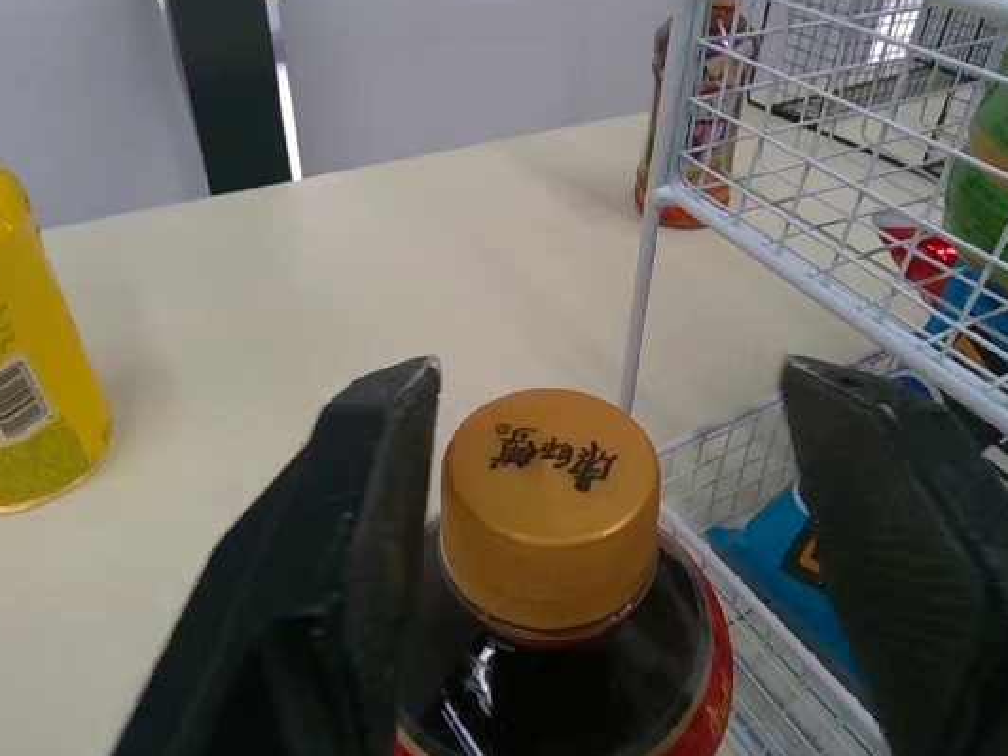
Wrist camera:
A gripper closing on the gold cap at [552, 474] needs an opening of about 3 centimeters.
